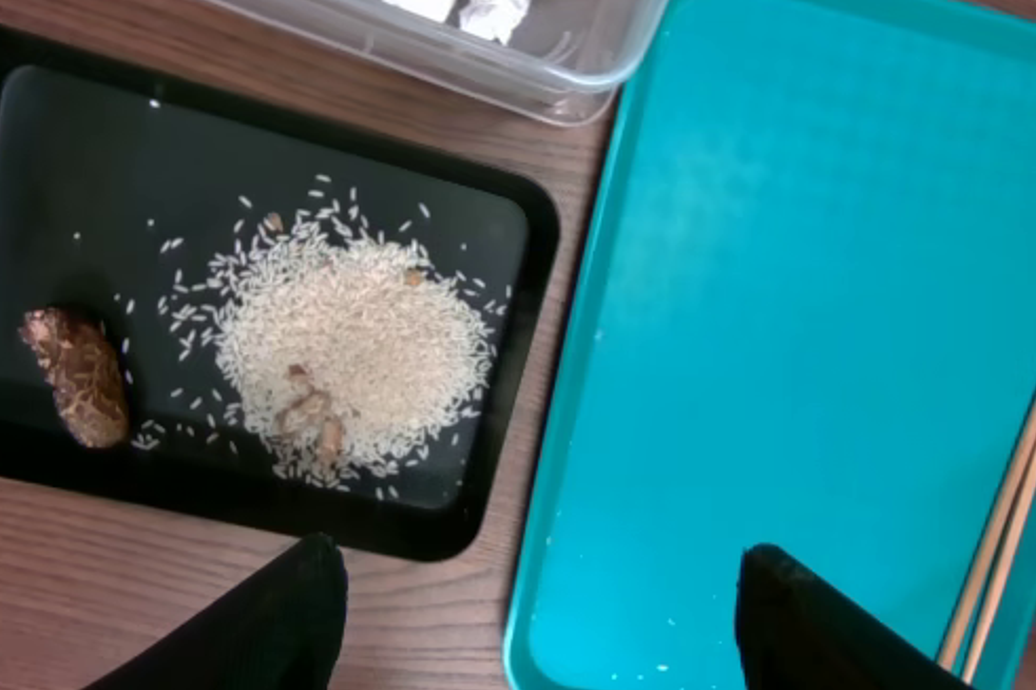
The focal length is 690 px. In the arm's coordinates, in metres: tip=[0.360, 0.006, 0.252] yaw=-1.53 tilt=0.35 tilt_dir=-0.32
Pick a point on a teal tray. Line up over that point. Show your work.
Teal tray: pixel (895, 155)
Spot straight below the gripper: (477, 332)
Error right in the image ~ 0.221 m
Error up in the image ~ 0.094 m
Image right, in the arm's axes = (cos(yaw), sin(yaw)) = (cos(-1.53), sin(-1.53)) = (0.041, -0.999)
Image up, in the arm's axes = (-sin(yaw), cos(yaw)) = (0.999, 0.041)
Move = error right * image right + error up * image up = 0.221 * (0.041, -0.999) + 0.094 * (0.999, 0.041) = (0.103, -0.217) m
Goal = tip + move = (0.360, 0.006) + (0.103, -0.217) = (0.463, -0.211) m
Length of the move = sqrt(0.103**2 + (-0.217)**2) = 0.240 m
Lined up before the move (within 0.02 m)? 0.240 >= 0.02, so no
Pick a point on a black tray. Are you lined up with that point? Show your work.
Black tray: pixel (62, 144)
Spot straight below the gripper: (477, 332)
Error right in the image ~ -0.190 m
Error up in the image ~ 0.088 m
Image right, in the arm's axes = (cos(yaw), sin(yaw)) = (cos(-1.53), sin(-1.53)) = (0.041, -0.999)
Image up, in the arm's axes = (-sin(yaw), cos(yaw)) = (0.999, 0.041)
Move = error right * image right + error up * image up = -0.190 * (0.041, -0.999) + 0.088 * (0.999, 0.041) = (0.080, 0.193) m
Goal = tip + move = (0.360, 0.006) + (0.080, 0.193) = (0.440, 0.199) m
Length of the move = sqrt(0.080**2 + 0.193**2) = 0.209 m
Lined up (within 0.02 m)? 0.209 >= 0.02, so no
